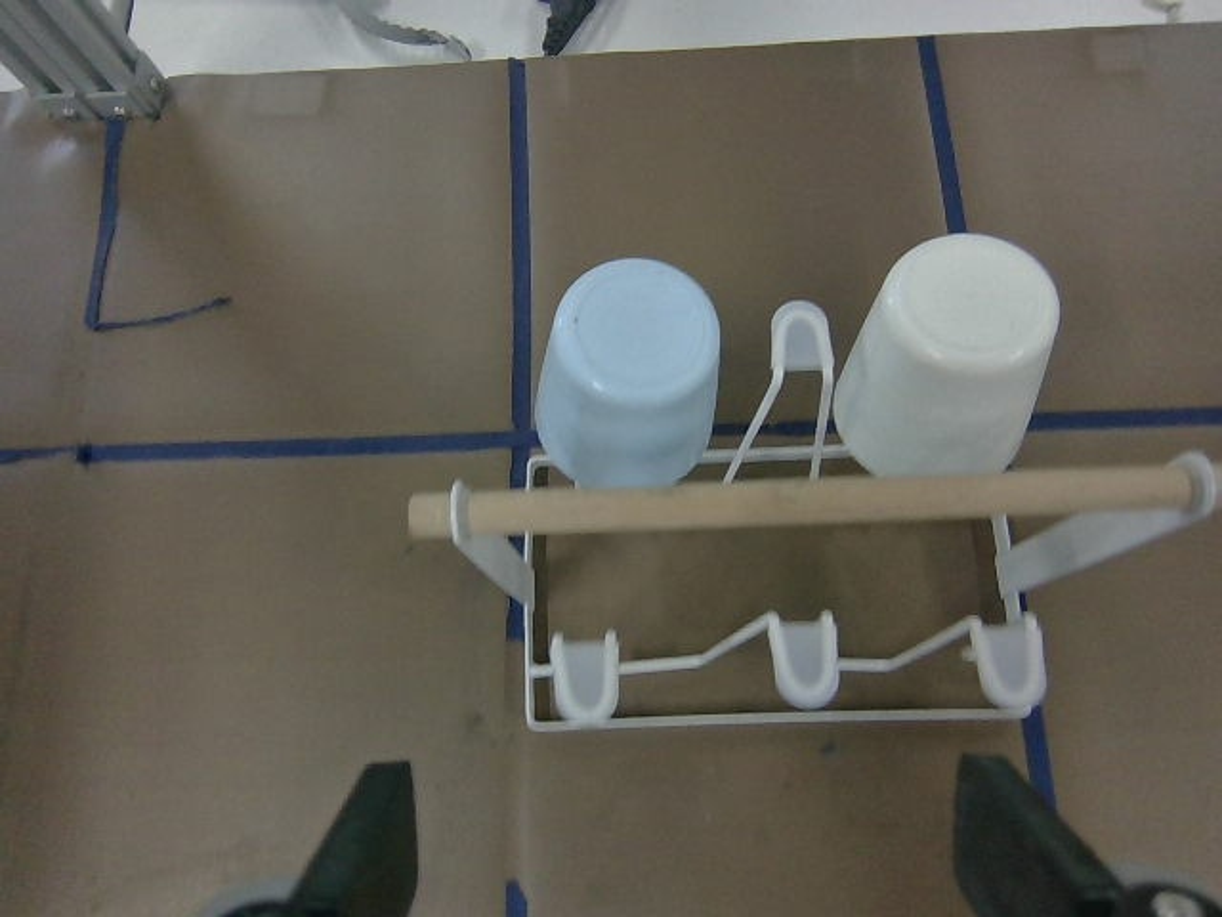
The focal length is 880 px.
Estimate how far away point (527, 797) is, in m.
0.41
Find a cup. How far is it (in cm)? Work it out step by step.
Location: (625, 402)
Edges: (543, 366), (716, 382)
Size in pixels = √((716 − 543)² + (382 − 366)²) = 174 px
True size ≈ 5.9 cm
Distance from the camera = focal length × true size ÷ size in pixels = 880 × 5.9 ÷ 174 = 29.8 cm
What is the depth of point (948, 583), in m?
0.42
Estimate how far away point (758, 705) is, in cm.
41.2
